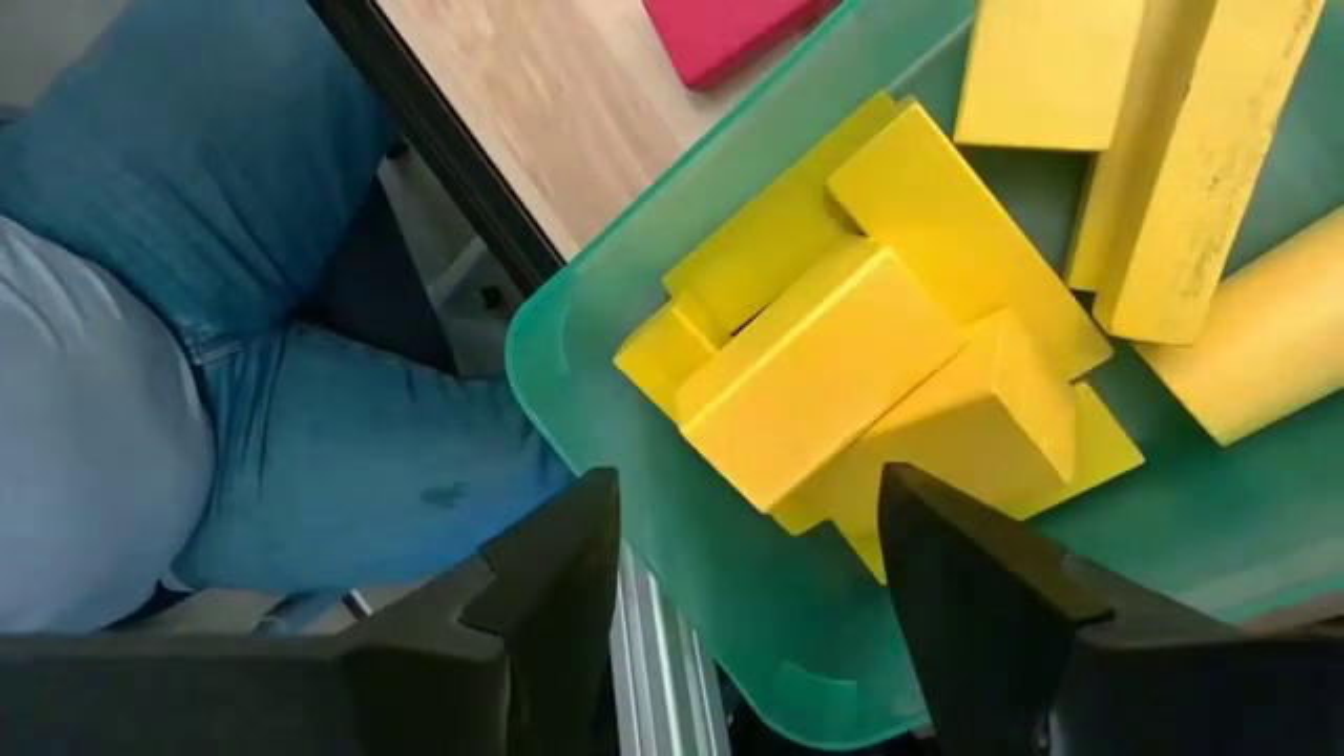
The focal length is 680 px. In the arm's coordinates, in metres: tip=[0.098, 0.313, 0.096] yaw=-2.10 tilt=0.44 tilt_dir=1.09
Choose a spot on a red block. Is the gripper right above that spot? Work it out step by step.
Red block: at (717, 32)
Going straight down, the gripper lands at: (833, 386)
Offset right in the picture ≈ -0.048 m
Offset up in the picture ≈ 0.078 m
Picture right, in the arm's axes = (cos(yaw), sin(yaw)) = (cos(-2.10), sin(-2.10)) = (-0.505, -0.863)
Picture up, in the arm's axes = (-sin(yaw), cos(yaw)) = (0.863, -0.505)
Move = offset right × picture right + offset up × picture up = -0.048 × (-0.505, -0.863) + 0.078 × (0.863, -0.505) = (0.092, 0.002) m
Target = tip + move = (0.098, 0.313) + (0.092, 0.002) = (0.190, 0.315) m
Distance to move = √(0.092² + 0.002²) = 0.092 m
Lined up (within 0.02 m)? 0.092 ≥ 0.02, so no
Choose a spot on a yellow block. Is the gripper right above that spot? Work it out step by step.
Yellow block: at (855, 334)
Going straight down, the gripper lands at: (833, 386)
Offset right in the picture ≈ 0.003 m
Offset up in the picture ≈ 0.011 m
Picture right, in the arm's axes = (cos(yaw), sin(yaw)) = (cos(-2.10), sin(-2.10)) = (-0.505, -0.863)
Picture up, in the arm's axes = (-sin(yaw), cos(yaw)) = (0.863, -0.505)
Move = offset right × picture right + offset up × picture up = 0.003 × (-0.505, -0.863) + 0.011 × (0.863, -0.505) = (0.008, -0.008) m
Target = tip + move = (0.098, 0.313) + (0.008, -0.008) = (0.106, 0.305) m
Distance to move = √(0.008² + (-0.008)²) = 0.011 m
Lined up (within 0.02 m)? 0.011 < 0.02, so yes
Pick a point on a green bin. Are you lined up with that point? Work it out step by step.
Green bin: at (1187, 521)
Going straight down, the gripper lands at: (833, 386)
Offset right in the picture ≈ 0.080 m
Offset up in the picture ≈ -0.032 m
Picture right, in the arm's axes = (cos(yaw), sin(yaw)) = (cos(-2.10), sin(-2.10)) = (-0.505, -0.863)
Picture up, in the arm's axes = (-sin(yaw), cos(yaw)) = (0.863, -0.505)
Move = offset right × picture right + offset up × picture up = 0.080 × (-0.505, -0.863) + (-0.032) × (0.863, -0.505) = (-0.068, -0.053) m
Target = tip + move = (0.098, 0.313) + (-0.068, -0.053) = (0.030, 0.260) m
Distance to move = √((-0.068)² + (-0.053)²) = 0.086 m
Lined up (within 0.02 m)? 0.086 ≥ 0.02, so no
